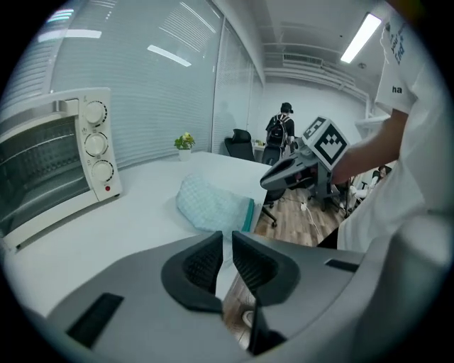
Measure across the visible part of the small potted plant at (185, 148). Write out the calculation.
Physical span ≈ 13.0 cm
Edge pixels: (181, 135), (189, 157)
Apparent span = √((189 − 181)² + (157 − 135)²) = 23 px
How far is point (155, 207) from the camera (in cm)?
23.1
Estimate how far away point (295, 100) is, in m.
2.160
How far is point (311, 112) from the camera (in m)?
2.103
